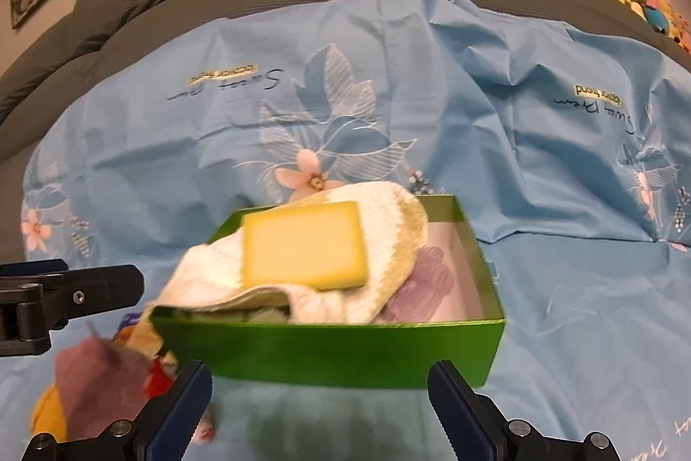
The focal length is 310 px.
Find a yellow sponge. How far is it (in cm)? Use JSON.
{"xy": [308, 245], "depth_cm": 22.4}
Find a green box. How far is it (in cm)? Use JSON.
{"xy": [395, 356], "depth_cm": 19.8}
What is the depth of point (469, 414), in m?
0.077
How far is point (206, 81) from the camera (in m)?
0.343
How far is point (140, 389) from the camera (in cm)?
22.8
